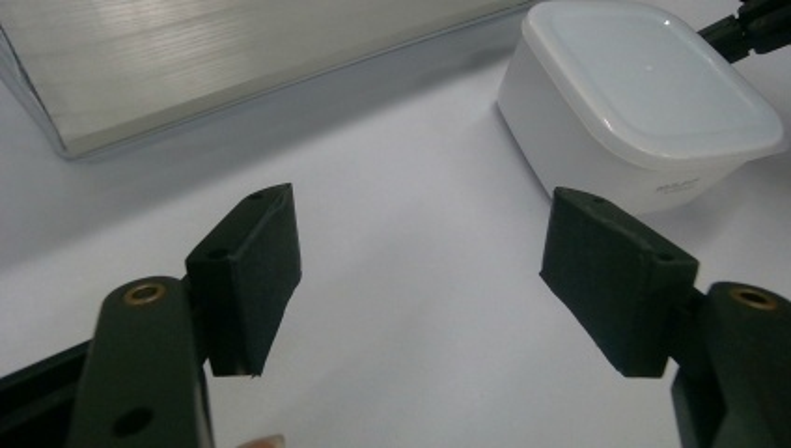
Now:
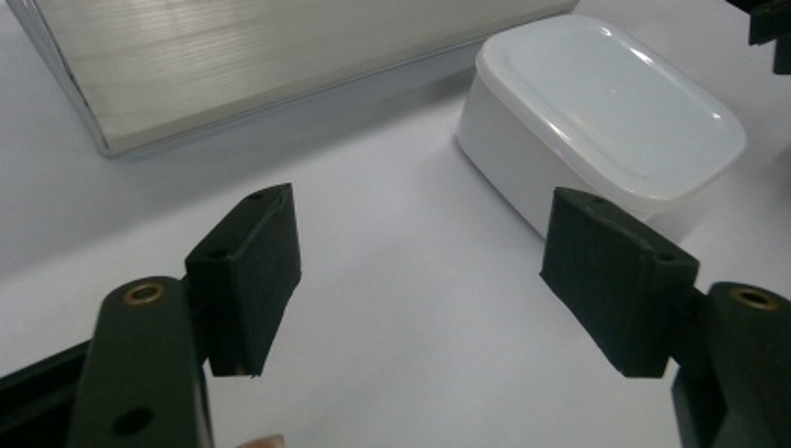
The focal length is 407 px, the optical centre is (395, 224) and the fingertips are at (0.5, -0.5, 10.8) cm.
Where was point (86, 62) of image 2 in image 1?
[42, 60]
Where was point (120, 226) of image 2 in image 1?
[82, 230]
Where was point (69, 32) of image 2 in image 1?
[23, 29]
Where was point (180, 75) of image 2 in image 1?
[143, 71]
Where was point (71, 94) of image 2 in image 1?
[23, 97]
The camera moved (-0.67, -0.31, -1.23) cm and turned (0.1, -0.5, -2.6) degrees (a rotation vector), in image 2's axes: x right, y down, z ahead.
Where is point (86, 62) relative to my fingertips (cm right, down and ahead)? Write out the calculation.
In image 1: (42, 60)
Lens distortion: small
Corrected for the turn = (42, 60) rotated by (-0.1, 0.5, 2.6) degrees = (56, 46)
Disparity in x = 56 − 86 = -30 px
Pixels from centre = 56 − 395 = -339 px
Depth = (focal length × move right − pixels from centre × move ahead) ÷ disparity = (407 × (-0.67) − (-339) × (-1.23)) ÷ (-30) = (-272.69 − 416.97) ÷ (-30) = -689.66 ÷ (-30) = 23.0 cm
Right of the camera ≈ -17.7 cm
Down from the camera ≈ -9.3 cm
From the fingertips = (right, down, depth) − fingertips = (-17.7, -9.3, 23.0) − (0.5, -0.5, 10.8) = (-18.2, -8.8, 12.2) cm
Between the fingers? no
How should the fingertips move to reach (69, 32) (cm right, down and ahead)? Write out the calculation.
In image 1: (23, 29)
Lens distortion: small
Corrected for the turn = (23, 29) rotated by (-0.1, 0.5, 2.6) degrees = (39, 15)
Disparity in x = 39 − 69 = -30 px
Pixels from centre = 39 − 395 = -356 px
Depth = (focal length × move right − pixels from centre × move ahead) ÷ disparity = (407 × (-0.67) − (-356) × (-1.23)) ÷ (-30) = (-272.69 − 437.88) ÷ (-30) = -710.57 ÷ (-30) = 23.7 cm
Right of the camera ≈ -19.2 cm
Down from the camera ≈ -11.3 cm
From the fingertips = (right, down, depth) − fingertips = (-19.2, -11.3, 23.7) − (0.5, -0.5, 10.8) = (-19.7, -10.8, 12.9) cm
Between the fingers? no
